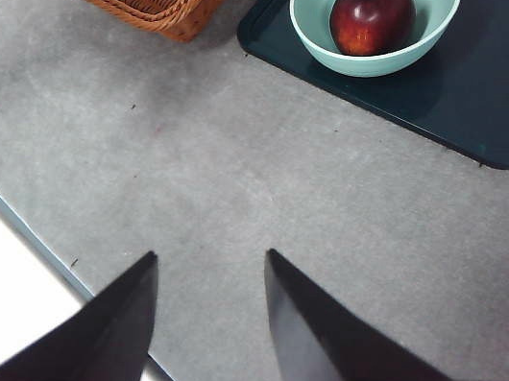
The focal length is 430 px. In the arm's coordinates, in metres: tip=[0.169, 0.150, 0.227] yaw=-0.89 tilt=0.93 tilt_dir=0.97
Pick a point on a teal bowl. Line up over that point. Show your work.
Teal bowl: at (316, 29)
Where the gripper would land: (316, 345)
Offset right in the image ≈ 0.031 m
Offset up in the image ≈ 0.246 m
Image right, in the arm's axes = (cos(yaw), sin(yaw)) = (cos(-0.89), sin(-0.89)) = (0.629, -0.777)
Image up, in the arm's axes = (-sin(yaw), cos(yaw)) = (0.777, 0.629)
Move = offset right × image right + offset up × image up = 0.031 × (0.629, -0.777) + 0.246 × (0.777, 0.629) = (0.211, 0.131) m
New position = tip + move = (0.169, 0.150) + (0.211, 0.131) = (0.380, 0.281) m
Length of the move = √(0.211² + 0.131²) = 0.248 m
Lined up already (within 0.02 m)? 0.248 ≥ 0.02, so no
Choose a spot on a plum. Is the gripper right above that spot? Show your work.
Plum: at (373, 12)
Where the gripper would land: (316, 345)
Offset right in the image ≈ 0.073 m
Offset up in the image ≈ 0.217 m
Image right, in the arm's axes = (cos(yaw), sin(yaw)) = (cos(-0.89), sin(-0.89)) = (0.629, -0.777)
Image up, in the arm's axes = (-sin(yaw), cos(yaw)) = (0.777, 0.629)
Move = offset right × image right + offset up × image up = 0.073 × (0.629, -0.777) + 0.217 × (0.777, 0.629) = (0.215, 0.080) m
New position = tip + move = (0.169, 0.150) + (0.215, 0.080) = (0.384, 0.230) m
Length of the move = √(0.215² + 0.080²) = 0.229 m
Lined up (within 0.02 m)? 0.229 ≥ 0.02, so no
